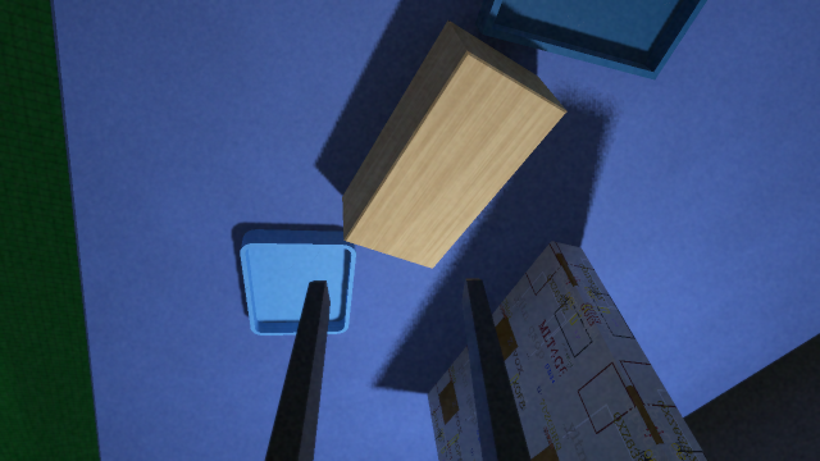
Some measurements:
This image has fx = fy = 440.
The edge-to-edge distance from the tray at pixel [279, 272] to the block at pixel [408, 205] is 1.0 inches.
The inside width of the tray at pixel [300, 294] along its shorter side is 2.4 inches.
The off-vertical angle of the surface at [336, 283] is 90 degrees.
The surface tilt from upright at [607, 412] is 0 degrees.
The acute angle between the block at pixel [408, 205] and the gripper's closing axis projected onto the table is 60 degrees.
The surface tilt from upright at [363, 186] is 0 degrees.
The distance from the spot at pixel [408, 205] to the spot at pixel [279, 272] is 4.5 inches.
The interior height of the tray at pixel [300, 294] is 0.4 inches.
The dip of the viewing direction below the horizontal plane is 47 degrees.
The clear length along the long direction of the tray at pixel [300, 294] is 3.3 inches.
